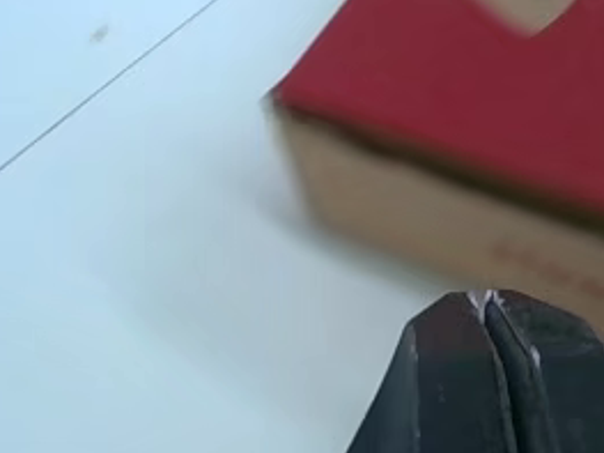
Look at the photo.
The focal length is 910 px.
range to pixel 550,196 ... 13.9 centimetres
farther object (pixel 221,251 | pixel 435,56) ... pixel 221,251
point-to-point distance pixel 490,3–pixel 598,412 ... 11.0 centimetres
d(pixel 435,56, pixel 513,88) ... 1.6 centimetres
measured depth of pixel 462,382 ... 7.2 centimetres
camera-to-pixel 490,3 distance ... 16.1 centimetres
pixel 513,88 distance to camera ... 15.0 centimetres
